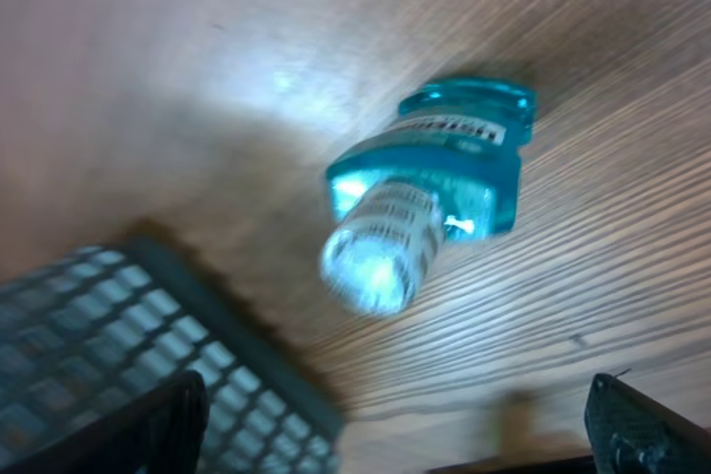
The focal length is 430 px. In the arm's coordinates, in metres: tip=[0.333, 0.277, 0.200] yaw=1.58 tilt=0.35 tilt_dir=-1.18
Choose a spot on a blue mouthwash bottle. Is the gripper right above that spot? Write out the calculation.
Blue mouthwash bottle: at (424, 182)
Spot straight below the gripper: (461, 233)
Error right in the picture ≈ -0.014 m
Error up in the picture ≈ 0.018 m
Picture right, in the arm's axes = (cos(yaw), sin(yaw)) = (cos(1.58), sin(1.58)) = (-0.009, 1.000)
Picture up, in the arm's axes = (-sin(yaw), cos(yaw)) = (-1.000, -0.009)
Move = error right × picture right + error up × picture up = -0.014 × (-0.009, 1.000) + 0.018 × (-1.000, -0.009) = (-0.018, -0.014) m
Goal = tip + move = (0.333, 0.277) + (-0.018, -0.014) = (0.315, 0.263) m
Length of the move = √((-0.018)² + (-0.014)²) = 0.023 m
Lined up (within 0.02 m)? 0.023 ≥ 0.02, so no
